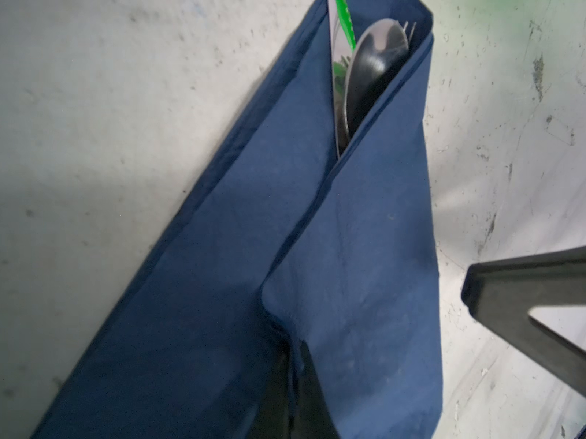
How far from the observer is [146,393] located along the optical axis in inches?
3.07

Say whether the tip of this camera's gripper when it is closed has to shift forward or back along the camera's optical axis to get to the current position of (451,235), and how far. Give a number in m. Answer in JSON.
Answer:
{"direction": "forward", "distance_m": 0.048}

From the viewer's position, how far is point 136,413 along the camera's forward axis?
0.253 ft

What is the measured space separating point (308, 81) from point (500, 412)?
0.250 m

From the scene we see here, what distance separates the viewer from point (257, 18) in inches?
3.39

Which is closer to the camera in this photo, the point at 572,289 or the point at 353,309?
the point at 572,289

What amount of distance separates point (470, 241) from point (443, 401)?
9.3cm

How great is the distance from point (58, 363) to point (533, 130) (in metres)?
0.278

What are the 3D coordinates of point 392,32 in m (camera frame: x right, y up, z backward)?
(0.038, 0.066, -0.092)

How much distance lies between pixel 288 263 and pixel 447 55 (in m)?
0.134

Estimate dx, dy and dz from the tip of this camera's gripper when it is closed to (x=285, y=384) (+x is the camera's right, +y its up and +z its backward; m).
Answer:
(-0.002, 0.005, 0.022)

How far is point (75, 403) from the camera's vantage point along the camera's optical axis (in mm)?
72

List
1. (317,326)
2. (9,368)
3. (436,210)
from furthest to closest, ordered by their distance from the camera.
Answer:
(436,210) > (317,326) > (9,368)

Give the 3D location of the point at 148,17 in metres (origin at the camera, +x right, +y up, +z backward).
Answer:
(-0.043, 0.056, -0.073)

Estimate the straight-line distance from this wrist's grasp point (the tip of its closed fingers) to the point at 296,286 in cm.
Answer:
2.6

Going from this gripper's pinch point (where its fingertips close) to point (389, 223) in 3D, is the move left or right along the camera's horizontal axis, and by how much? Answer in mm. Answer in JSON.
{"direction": "right", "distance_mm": 43}

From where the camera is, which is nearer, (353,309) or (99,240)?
(99,240)

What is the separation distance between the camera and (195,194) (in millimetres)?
81

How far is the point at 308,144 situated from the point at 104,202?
0.067 m

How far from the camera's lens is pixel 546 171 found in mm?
188

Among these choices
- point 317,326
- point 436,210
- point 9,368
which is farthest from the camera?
point 436,210

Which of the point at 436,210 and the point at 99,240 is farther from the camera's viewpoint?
the point at 436,210

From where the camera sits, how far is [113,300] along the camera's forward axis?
0.075 metres

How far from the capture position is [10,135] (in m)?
0.063

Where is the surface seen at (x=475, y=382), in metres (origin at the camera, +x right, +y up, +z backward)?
(0.121, -0.101, -0.164)

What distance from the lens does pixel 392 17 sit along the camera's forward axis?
104 mm

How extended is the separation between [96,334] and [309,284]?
0.227 ft
